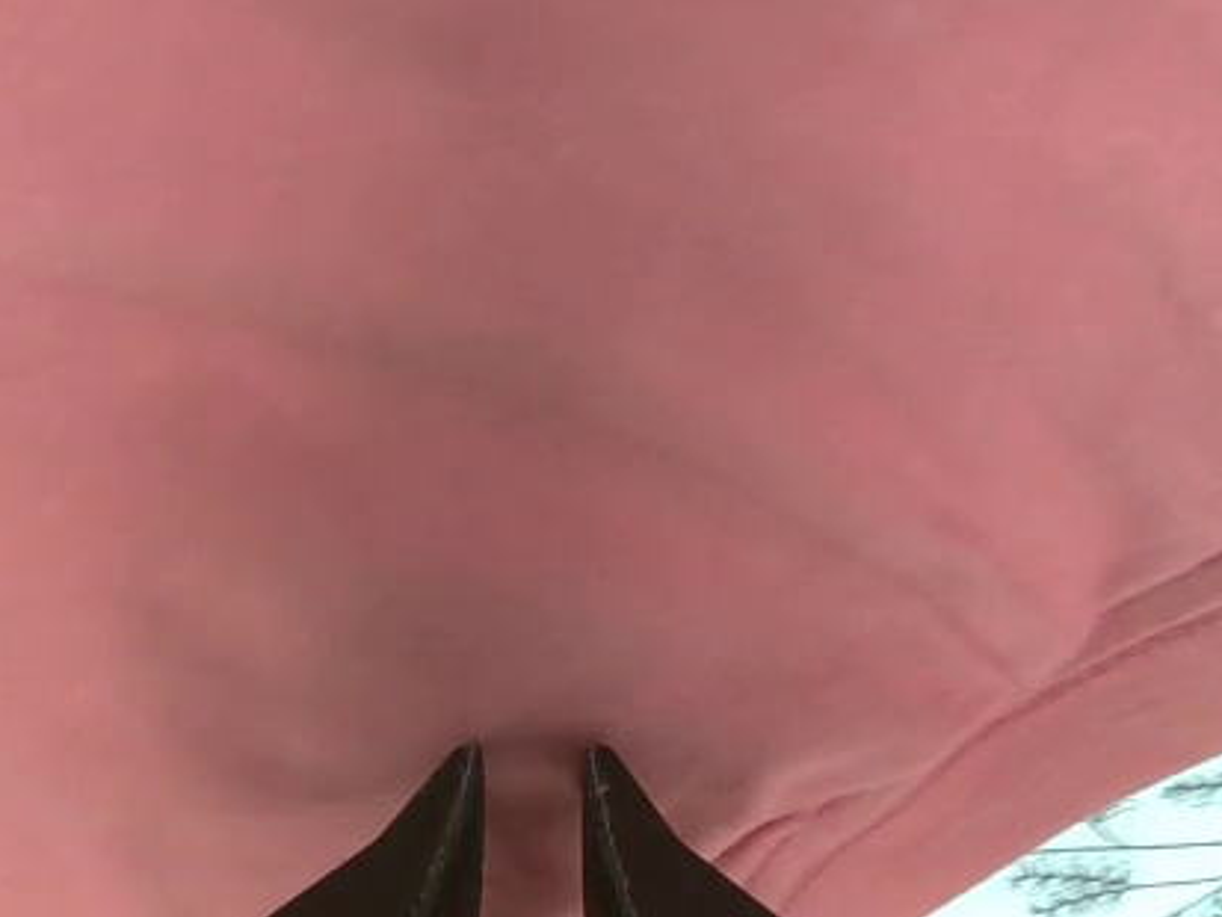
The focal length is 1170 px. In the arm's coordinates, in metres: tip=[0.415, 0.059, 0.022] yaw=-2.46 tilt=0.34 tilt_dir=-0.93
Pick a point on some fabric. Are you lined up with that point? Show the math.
Fabric: at (865, 359)
Spot straight below the gripper: (528, 764)
Offset right in the image ≈ 0.036 m
Offset up in the image ≈ 0.054 m
Image right, in the arm's axes = (cos(yaw), sin(yaw)) = (cos(-2.46), sin(-2.46)) = (-0.777, -0.630)
Image up, in the arm's axes = (-sin(yaw), cos(yaw)) = (0.630, -0.777)
Move = offset right × image right + offset up × image up = 0.036 × (-0.777, -0.630) + 0.054 × (0.630, -0.777) = (0.006, -0.065) m
Goal = tip + move = (0.415, 0.059) + (0.006, -0.065) = (0.421, -0.006) m
Length of the move = √(0.006² + (-0.065)²) = 0.065 m
Lined up (within 0.02 m)? 0.065 ≥ 0.02, so no
